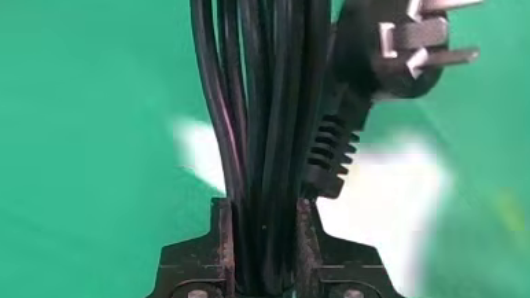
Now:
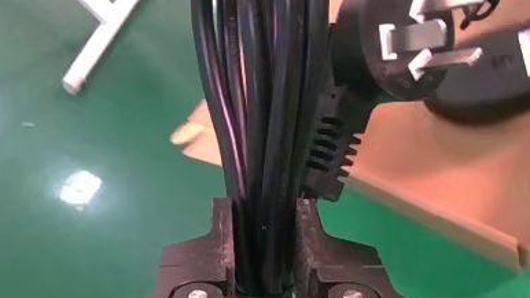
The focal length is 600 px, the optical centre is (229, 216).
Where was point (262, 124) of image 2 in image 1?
moved
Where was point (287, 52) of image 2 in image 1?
moved
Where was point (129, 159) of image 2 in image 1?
out of view
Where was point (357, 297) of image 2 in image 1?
on the gripper
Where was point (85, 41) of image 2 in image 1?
out of view
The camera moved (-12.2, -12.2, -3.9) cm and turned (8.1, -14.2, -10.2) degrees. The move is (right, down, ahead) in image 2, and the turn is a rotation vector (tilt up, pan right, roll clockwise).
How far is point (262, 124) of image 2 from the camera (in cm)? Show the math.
Same point in image 1: it moved, so can't triangulate
Estimated depth ≈ 14.9 cm
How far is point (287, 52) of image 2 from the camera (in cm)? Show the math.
Same point in image 1: it moved, so can't triangulate
Estimated depth ≈ 13.9 cm
